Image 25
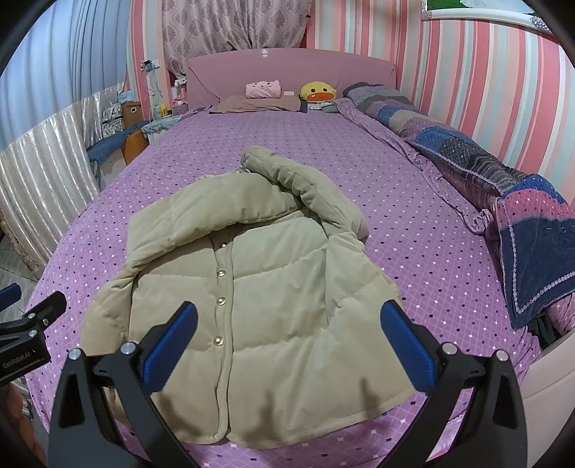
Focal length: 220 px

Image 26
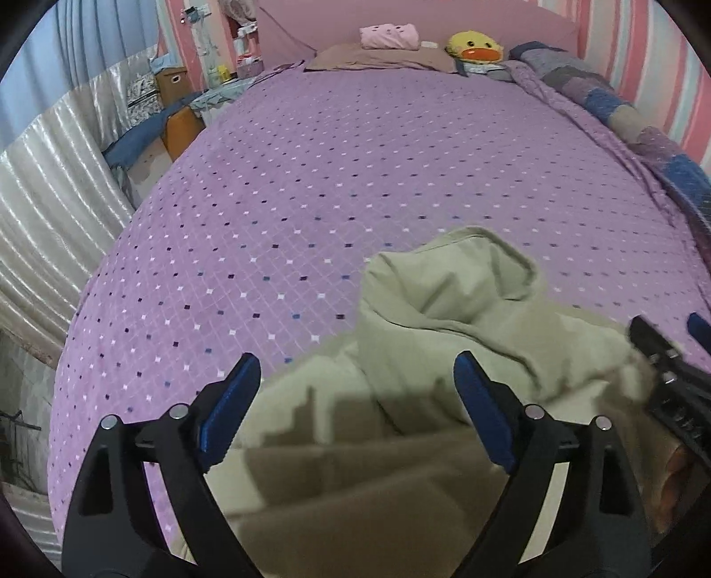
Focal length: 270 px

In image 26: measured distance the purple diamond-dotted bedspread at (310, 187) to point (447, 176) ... 248 millimetres.
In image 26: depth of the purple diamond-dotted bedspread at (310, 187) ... 445 millimetres.
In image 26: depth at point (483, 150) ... 519 millimetres.
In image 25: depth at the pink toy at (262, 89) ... 1521 millimetres.
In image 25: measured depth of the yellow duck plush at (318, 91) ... 1523 millimetres.
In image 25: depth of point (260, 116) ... 1332 millimetres.
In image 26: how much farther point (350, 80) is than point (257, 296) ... 562 millimetres.
